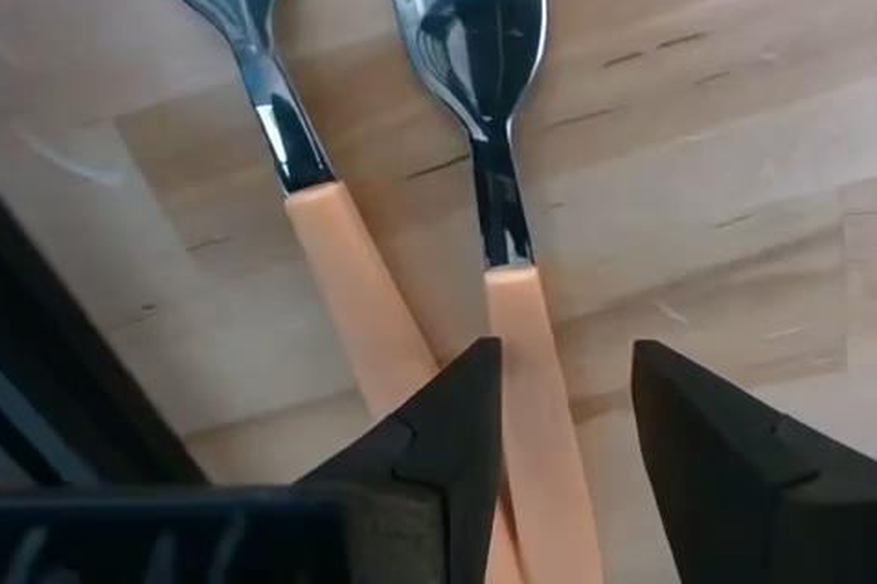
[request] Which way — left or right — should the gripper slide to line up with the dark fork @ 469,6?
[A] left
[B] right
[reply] A
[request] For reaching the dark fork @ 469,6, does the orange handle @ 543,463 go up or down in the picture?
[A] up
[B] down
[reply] A
